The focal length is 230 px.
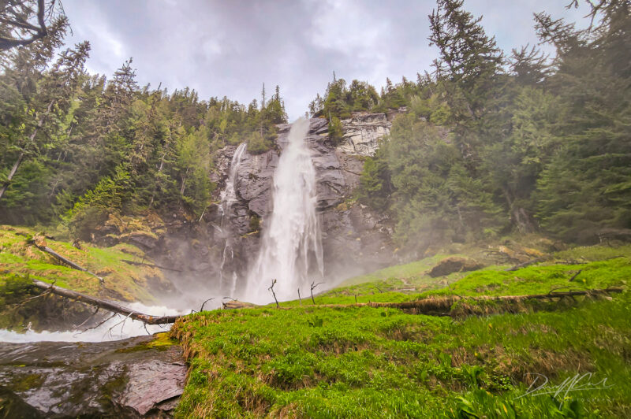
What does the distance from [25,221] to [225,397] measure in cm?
3305

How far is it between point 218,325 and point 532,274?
38.0 ft

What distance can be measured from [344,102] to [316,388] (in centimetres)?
6408

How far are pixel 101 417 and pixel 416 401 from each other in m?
5.31

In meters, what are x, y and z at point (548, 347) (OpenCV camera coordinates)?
(4.14, 2.46, 4.07)

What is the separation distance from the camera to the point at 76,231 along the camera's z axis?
926 inches

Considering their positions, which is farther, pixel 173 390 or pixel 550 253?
pixel 550 253

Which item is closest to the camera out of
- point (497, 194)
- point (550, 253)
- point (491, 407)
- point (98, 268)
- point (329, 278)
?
point (491, 407)

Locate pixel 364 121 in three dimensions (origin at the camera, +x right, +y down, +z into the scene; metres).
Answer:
(11.43, -20.40, 53.06)

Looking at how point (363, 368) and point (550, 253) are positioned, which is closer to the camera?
point (363, 368)

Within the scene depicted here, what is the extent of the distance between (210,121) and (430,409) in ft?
216

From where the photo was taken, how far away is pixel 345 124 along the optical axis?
53062 mm

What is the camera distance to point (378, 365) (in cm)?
516

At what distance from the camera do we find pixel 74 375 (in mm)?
5012

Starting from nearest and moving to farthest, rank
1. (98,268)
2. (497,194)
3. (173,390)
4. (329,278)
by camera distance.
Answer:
1. (173,390)
2. (98,268)
3. (497,194)
4. (329,278)

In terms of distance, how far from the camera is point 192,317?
8.41 meters

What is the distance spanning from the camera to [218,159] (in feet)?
160

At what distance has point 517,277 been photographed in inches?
351

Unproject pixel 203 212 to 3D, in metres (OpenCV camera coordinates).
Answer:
(-18.26, 0.45, 37.16)

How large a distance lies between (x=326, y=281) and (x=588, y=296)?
1090 inches

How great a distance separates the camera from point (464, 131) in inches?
1016

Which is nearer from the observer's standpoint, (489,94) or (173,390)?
(173,390)

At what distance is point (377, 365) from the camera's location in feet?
17.1
